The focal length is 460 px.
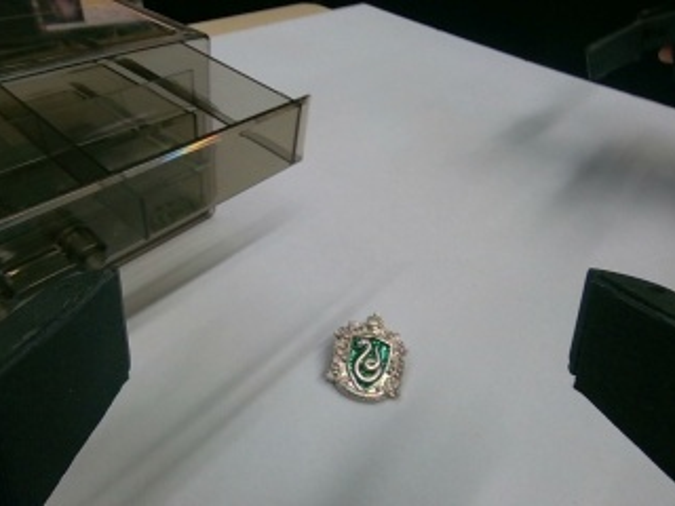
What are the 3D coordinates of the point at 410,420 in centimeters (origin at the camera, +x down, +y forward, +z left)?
(7.2, 19.8, -3.1)

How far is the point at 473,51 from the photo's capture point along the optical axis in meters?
0.567

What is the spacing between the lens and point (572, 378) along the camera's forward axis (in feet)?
0.751

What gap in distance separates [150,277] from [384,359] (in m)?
0.126

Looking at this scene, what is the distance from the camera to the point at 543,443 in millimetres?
201

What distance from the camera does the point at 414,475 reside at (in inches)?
7.12

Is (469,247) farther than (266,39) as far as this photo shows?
No

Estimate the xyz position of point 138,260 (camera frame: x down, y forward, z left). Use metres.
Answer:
(0.004, 0.238, 0.107)

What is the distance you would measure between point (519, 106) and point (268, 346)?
0.381 m

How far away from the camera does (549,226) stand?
0.321 metres

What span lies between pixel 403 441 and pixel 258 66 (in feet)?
1.247

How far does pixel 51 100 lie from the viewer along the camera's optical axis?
0.168 metres

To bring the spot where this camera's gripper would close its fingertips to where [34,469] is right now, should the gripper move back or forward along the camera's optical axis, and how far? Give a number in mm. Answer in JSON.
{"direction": "back", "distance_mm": 53}

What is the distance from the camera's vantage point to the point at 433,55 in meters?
0.535

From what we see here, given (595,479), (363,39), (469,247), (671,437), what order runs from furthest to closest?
1. (363,39)
2. (469,247)
3. (595,479)
4. (671,437)

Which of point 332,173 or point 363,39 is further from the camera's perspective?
point 363,39

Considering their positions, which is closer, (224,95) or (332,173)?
(224,95)

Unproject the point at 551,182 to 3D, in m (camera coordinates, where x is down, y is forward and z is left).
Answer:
(-0.055, 0.366, -0.165)

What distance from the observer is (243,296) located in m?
0.233

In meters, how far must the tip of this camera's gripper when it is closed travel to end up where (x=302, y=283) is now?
0.134

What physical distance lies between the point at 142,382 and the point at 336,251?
0.416 ft

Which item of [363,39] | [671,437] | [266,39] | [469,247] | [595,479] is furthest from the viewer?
[363,39]

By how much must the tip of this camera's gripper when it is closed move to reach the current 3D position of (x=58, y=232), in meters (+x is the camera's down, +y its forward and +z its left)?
(-0.013, 0.005, 0.078)

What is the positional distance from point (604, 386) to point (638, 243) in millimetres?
296

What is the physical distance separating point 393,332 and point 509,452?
72 mm

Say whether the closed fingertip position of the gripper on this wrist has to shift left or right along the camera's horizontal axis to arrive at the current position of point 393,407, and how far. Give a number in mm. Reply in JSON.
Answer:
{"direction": "right", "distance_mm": 22}

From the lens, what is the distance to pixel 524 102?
0.473 meters
